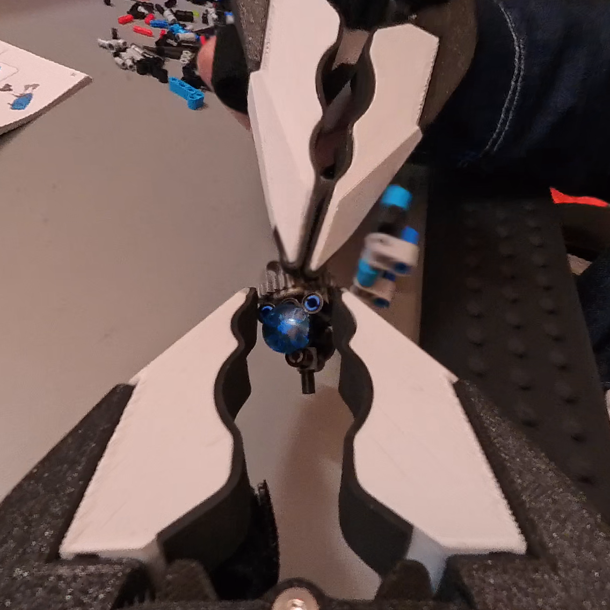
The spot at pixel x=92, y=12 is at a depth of 40.2 cm.
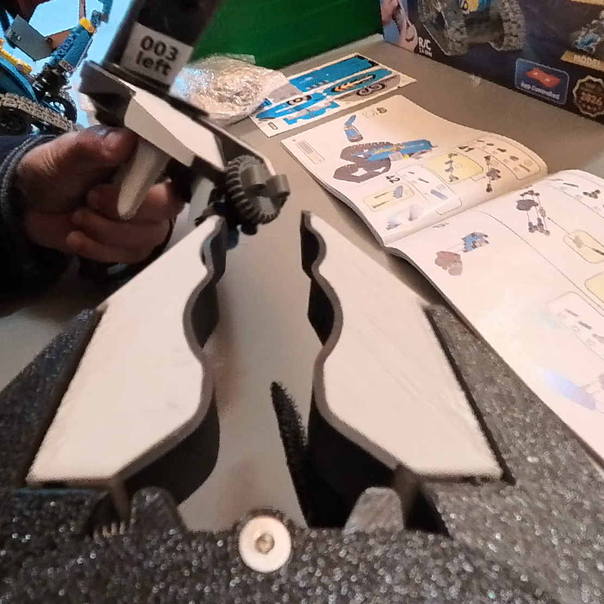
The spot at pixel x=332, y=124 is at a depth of 40.8 cm.
